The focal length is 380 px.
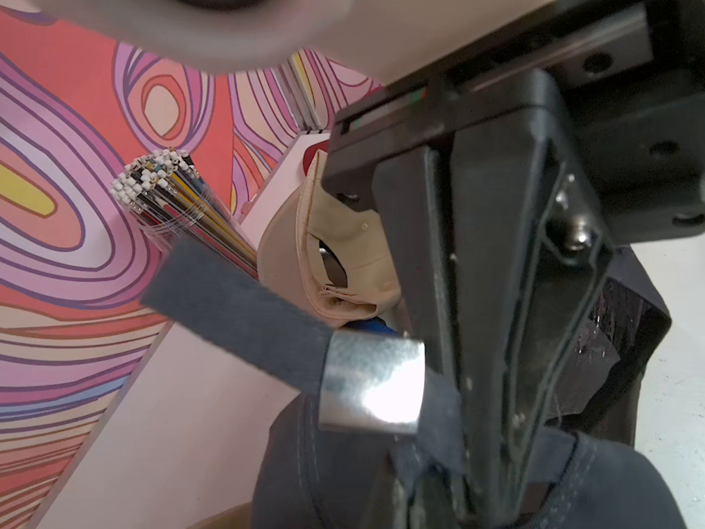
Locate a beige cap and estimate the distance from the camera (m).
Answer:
[322, 254], 0.468 m

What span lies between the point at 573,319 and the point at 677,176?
41mm

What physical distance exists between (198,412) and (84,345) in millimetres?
167

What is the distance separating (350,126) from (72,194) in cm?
49.2

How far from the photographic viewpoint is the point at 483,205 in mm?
73

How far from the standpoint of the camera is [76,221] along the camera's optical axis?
489mm

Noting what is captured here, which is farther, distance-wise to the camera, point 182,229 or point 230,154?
point 230,154

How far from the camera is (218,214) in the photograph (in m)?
0.46

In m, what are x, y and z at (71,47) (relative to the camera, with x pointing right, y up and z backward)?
(-0.317, 0.234, -0.475)

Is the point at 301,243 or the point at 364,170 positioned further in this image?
the point at 301,243

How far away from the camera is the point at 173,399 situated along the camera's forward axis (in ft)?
1.56

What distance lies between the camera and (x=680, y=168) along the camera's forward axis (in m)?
0.08

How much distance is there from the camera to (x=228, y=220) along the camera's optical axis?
476mm

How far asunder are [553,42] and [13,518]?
0.61 m

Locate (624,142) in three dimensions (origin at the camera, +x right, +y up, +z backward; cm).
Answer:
(6.1, 2.6, -7.6)

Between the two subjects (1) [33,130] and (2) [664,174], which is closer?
(2) [664,174]

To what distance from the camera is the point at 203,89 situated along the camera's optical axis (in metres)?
0.62

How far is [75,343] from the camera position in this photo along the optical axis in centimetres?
49.4
